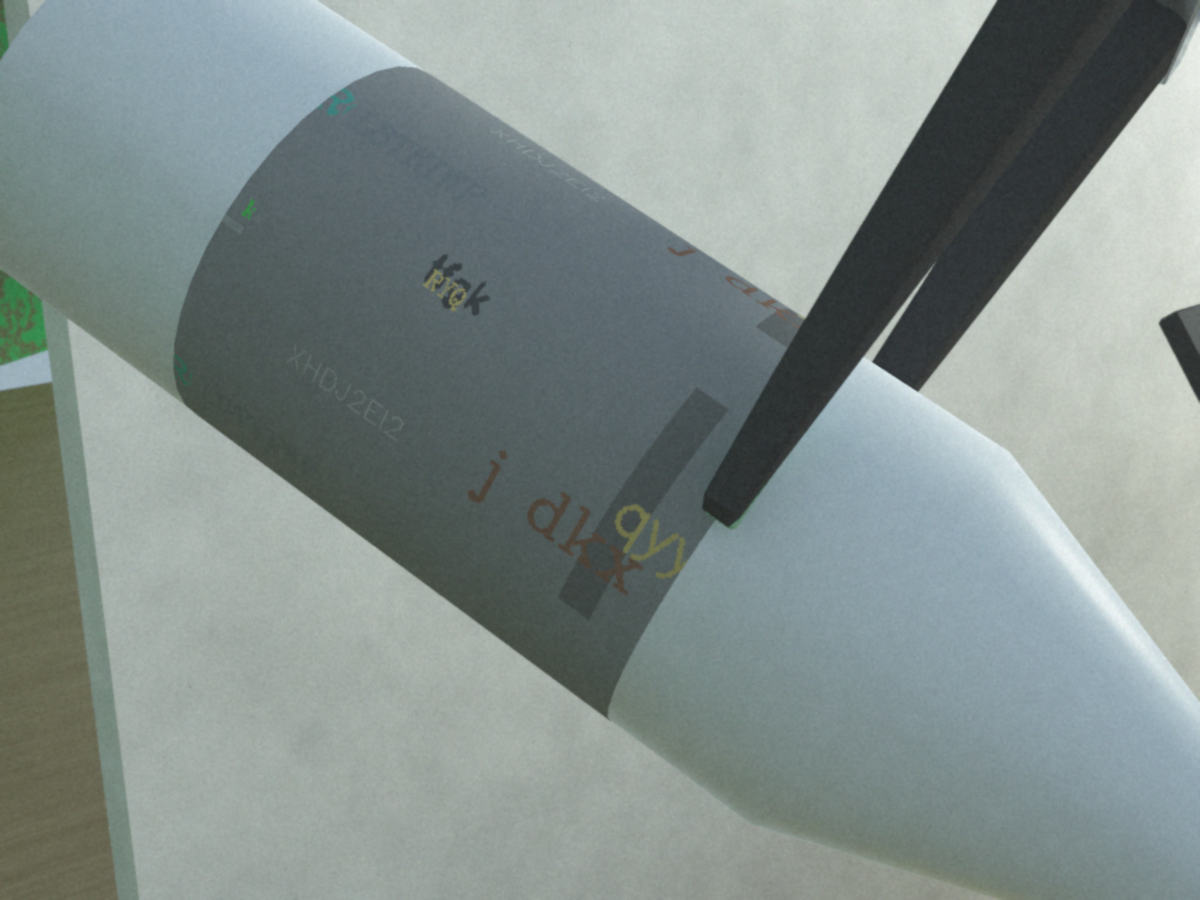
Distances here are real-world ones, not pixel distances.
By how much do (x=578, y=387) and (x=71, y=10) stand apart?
8.8 centimetres

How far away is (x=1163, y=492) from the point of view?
80.9cm

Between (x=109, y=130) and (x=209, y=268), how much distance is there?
0.077ft

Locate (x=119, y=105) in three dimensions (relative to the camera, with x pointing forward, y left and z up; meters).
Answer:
(0.218, 0.063, 0.045)

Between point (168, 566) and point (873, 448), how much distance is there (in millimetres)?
340

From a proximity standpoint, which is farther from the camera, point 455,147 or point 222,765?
point 222,765

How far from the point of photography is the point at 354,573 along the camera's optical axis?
1.765 ft

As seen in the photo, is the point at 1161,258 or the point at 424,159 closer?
the point at 424,159

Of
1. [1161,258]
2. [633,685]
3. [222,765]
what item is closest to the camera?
[633,685]

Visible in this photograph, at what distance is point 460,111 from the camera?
0.742ft

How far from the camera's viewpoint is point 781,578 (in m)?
0.195

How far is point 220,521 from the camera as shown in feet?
1.658

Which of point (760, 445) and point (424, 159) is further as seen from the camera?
point (424, 159)

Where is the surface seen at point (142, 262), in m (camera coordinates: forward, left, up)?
(0.219, 0.061, 0.025)

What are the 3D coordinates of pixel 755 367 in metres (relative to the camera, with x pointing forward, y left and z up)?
(0.205, -0.019, 0.010)

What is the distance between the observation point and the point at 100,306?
0.228 metres

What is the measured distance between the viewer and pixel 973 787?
19.6 cm

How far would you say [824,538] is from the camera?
0.639ft

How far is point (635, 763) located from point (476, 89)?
0.261 meters

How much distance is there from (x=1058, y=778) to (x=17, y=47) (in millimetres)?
164

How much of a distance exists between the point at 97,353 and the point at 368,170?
282 mm

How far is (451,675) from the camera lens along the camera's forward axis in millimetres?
570

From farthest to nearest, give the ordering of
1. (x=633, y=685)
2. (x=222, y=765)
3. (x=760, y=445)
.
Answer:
(x=222, y=765) → (x=633, y=685) → (x=760, y=445)
